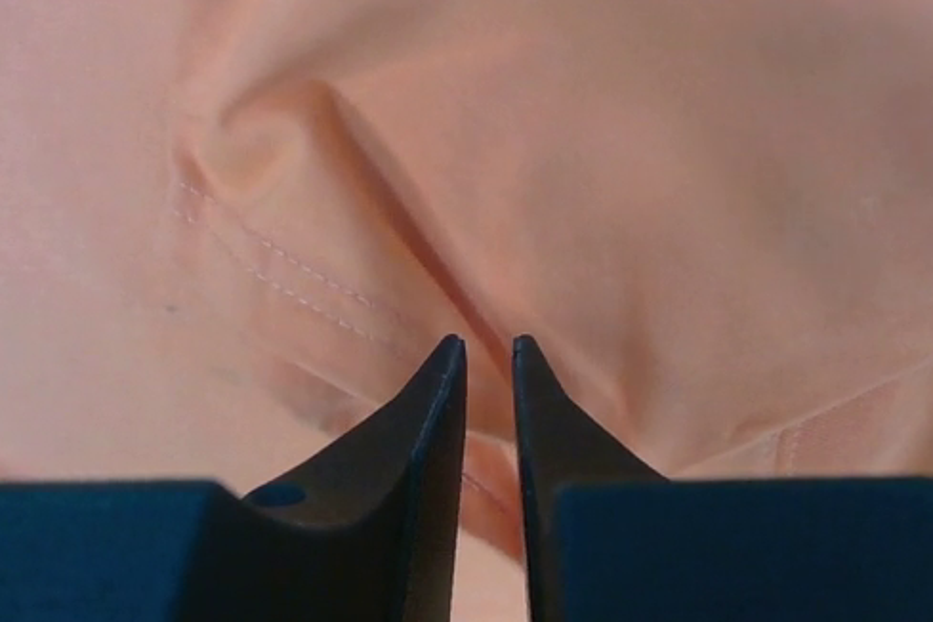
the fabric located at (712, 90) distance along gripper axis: 37 mm
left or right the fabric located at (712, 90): right
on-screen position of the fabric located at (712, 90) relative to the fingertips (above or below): above
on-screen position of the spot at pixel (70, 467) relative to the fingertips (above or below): below
